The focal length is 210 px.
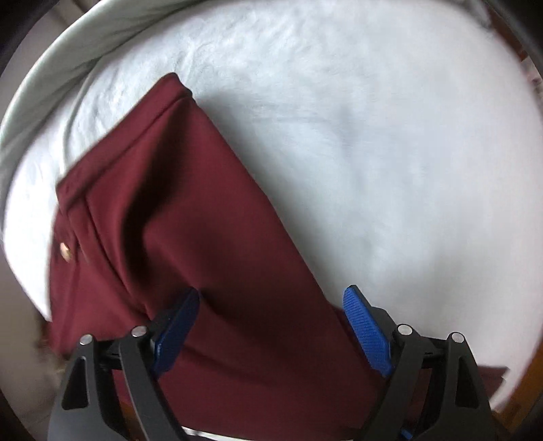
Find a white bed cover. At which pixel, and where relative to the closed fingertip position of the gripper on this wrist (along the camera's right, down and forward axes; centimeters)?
[390,153], offset (12.0, -11.3, 4.7)

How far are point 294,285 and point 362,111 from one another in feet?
0.60

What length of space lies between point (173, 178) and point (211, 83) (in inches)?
4.94

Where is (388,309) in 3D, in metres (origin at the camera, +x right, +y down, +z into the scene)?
(0.116, 0.080, 0.175)

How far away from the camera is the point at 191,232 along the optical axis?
136 mm

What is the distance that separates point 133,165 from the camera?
5.12 inches

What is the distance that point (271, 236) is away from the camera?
0.15 metres

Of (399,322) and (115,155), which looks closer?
(115,155)

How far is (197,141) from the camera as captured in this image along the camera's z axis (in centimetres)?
14.2

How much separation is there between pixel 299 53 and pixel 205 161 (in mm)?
182

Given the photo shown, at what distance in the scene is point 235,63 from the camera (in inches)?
6.97

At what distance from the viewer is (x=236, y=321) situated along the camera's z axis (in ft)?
0.46

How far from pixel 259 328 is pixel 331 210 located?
11.4 centimetres

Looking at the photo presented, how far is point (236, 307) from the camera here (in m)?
0.14

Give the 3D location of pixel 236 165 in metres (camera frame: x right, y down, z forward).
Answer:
(-0.026, -0.047, 0.146)

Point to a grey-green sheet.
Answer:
[68, 51]

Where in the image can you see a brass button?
(64,253)

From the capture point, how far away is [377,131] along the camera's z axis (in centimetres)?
17.8

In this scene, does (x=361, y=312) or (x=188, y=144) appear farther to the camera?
(x=188, y=144)

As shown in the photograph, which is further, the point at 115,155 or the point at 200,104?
the point at 200,104
